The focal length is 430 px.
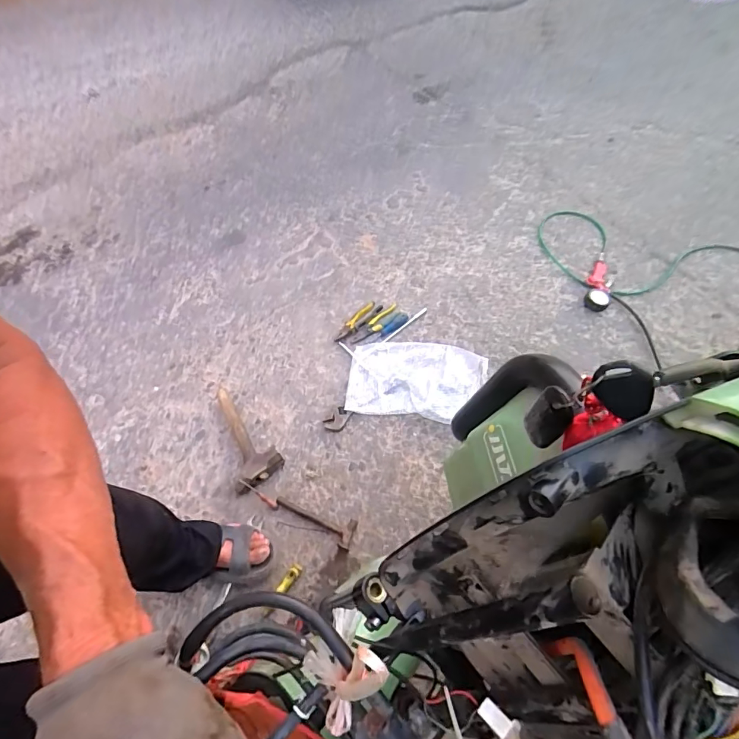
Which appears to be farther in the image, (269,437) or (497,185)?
(497,185)

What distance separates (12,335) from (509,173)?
1951 mm

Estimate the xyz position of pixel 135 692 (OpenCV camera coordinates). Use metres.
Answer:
(-0.123, 0.169, 0.224)

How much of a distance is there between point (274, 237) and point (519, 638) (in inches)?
62.69

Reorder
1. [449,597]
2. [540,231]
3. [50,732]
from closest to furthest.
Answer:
[50,732] → [449,597] → [540,231]

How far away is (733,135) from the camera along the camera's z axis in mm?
1750

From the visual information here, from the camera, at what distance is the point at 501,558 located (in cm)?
27.8

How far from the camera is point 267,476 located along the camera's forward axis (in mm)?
1103

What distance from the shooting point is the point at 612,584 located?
0.225 m

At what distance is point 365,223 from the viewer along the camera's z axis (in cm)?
169.4

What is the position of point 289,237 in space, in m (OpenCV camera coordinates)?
(-0.313, -0.518, 1.675)

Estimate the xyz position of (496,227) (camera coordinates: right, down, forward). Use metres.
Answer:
(0.494, -0.551, 1.658)

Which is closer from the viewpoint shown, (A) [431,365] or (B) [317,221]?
(A) [431,365]

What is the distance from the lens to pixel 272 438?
1.214 m

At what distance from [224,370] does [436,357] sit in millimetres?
656

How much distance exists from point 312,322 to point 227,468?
53.2cm

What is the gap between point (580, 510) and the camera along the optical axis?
11.48 inches

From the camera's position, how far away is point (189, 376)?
1333 mm

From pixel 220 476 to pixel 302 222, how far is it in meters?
1.064

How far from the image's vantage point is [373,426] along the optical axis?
1.209 m

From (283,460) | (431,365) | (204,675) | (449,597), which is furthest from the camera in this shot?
(431,365)

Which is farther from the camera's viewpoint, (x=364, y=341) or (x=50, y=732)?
(x=364, y=341)

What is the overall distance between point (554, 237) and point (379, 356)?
81.4cm
